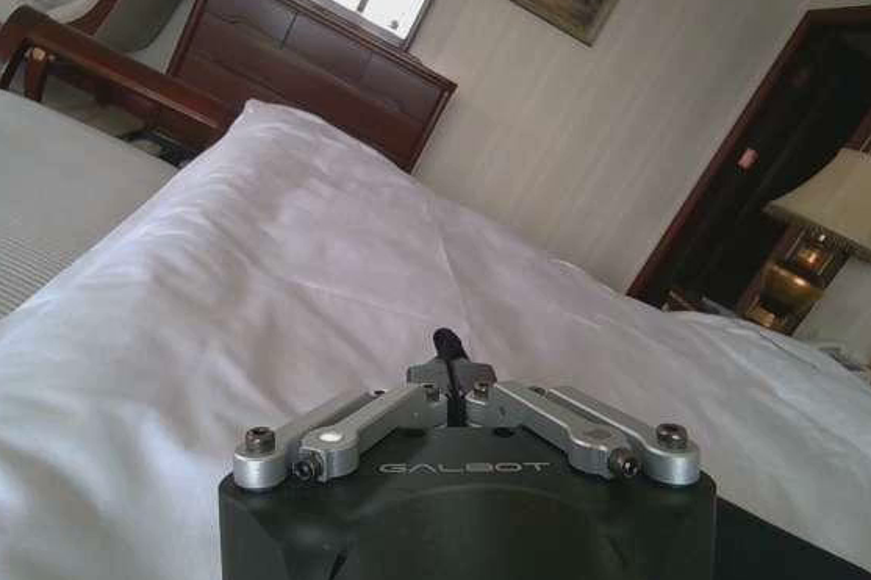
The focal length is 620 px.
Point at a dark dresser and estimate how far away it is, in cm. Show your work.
Position in the image: (258, 41)
Edge pixels: (191, 14), (428, 138)
Size in pixels = sqrt((428 - 191)^2 + (138 - 14)^2) = 267 px
Physical size ≈ 114.9 cm
Distance from the camera = focal length * physical size / size in pixels = 620 * 114.9 / 267 = 266.8 cm
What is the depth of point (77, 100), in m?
2.85
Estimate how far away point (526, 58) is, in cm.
326.5
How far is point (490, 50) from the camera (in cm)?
323.4
